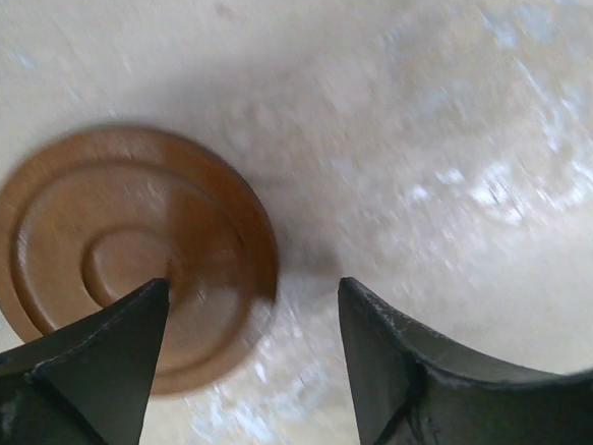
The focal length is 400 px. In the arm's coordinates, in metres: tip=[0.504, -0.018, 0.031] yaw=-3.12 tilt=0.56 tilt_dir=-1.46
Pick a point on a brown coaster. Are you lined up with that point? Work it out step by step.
Brown coaster: pixel (112, 209)
Going straight down, the gripper lands at: (252, 286)
Gap right in the picture ≈ -0.050 m
Gap up in the picture ≈ 0.029 m
Picture right, in the arm's axes = (cos(yaw), sin(yaw)) = (cos(-3.12), sin(-3.12)) = (-1.000, -0.022)
Picture up, in the arm's axes = (-sin(yaw), cos(yaw)) = (0.022, -1.000)
Move = gap right · picture right + gap up · picture up = -0.050 · (-1.000, -0.022) + 0.029 · (0.022, -1.000) = (0.051, -0.028) m
Goal = tip + move = (0.504, -0.018) + (0.051, -0.028) = (0.555, -0.046) m
Distance to move = √(0.051² + (-0.028)²) = 0.058 m
Lined up (within 0.02 m)? 0.058 ≥ 0.02, so no
